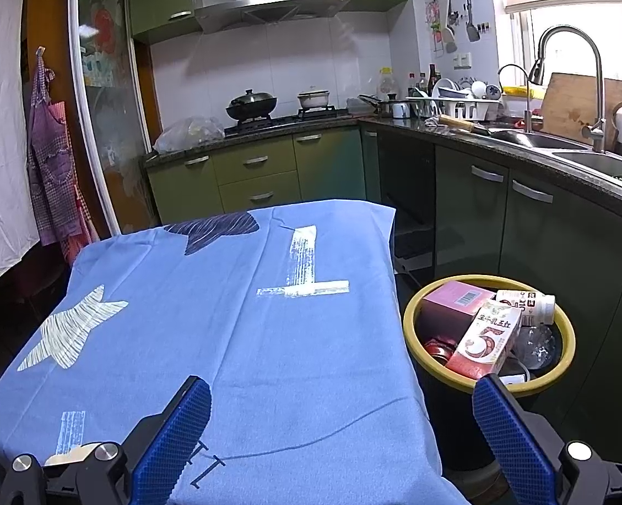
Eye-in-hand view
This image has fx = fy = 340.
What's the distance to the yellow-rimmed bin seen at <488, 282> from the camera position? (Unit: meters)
0.465 m
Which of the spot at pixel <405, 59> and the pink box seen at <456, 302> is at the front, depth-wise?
the pink box seen at <456, 302>
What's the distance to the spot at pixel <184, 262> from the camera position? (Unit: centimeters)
56.5 cm
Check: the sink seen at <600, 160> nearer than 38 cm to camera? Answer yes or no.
no
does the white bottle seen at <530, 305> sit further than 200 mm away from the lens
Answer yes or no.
yes
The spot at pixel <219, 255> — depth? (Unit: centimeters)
56.1 cm
